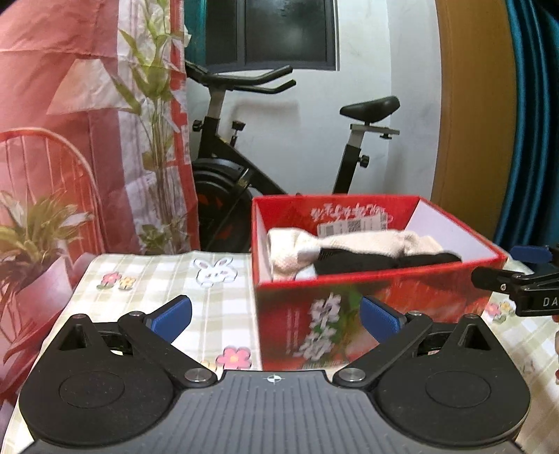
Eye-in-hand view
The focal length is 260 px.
Input: Depth of point (278,37) from the viewer?
(A) 5037 mm (B) 542 mm (C) 2396 mm (D) 1140 mm
Output: D
Input: Camera distance of the checked tablecloth at pixel (168,279)?
(A) 890 mm (B) 425 mm (C) 1863 mm (D) 3899 mm
Output: B
Input: What's the camera's distance to the red box at pixel (407,295)?
(A) 538 mm (B) 350 mm (C) 228 mm
Output: C
Input: In three-dimensional space, how far apart are point (214,108) and the checked tablecloth at pixel (168,279)?
(A) 553 mm (B) 806 mm
Output: B
Input: Camera-to-point (297,291) range?
(A) 214 mm (B) 433 mm
Output: A
Input: Quick one: depth of point (355,77)?
(A) 1092 mm (B) 2133 mm
Output: A
Input: Could you estimate how far point (189,332) is from the camera?
(A) 320 mm (B) 912 mm (C) 644 mm (D) 454 mm
Output: A
Input: dist point (278,155) to the red box at pixel (407,295)?
(A) 1172 mm (B) 1883 mm (C) 730 mm
Output: A
